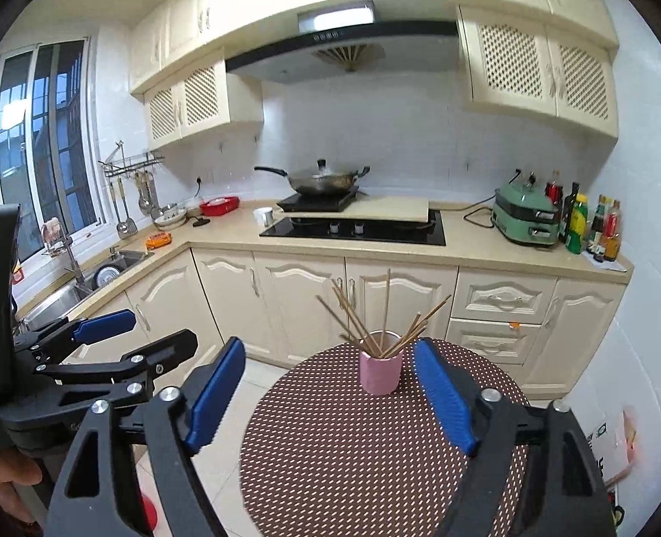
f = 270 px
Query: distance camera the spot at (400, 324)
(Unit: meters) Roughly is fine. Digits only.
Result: 1.02
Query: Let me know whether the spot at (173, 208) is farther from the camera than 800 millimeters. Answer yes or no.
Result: yes
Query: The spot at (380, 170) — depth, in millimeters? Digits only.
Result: 1325
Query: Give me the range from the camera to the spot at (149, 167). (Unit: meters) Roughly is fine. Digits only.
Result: 1.38
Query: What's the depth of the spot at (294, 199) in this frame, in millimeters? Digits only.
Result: 1154
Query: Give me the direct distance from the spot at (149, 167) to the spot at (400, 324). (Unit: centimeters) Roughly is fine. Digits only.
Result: 175
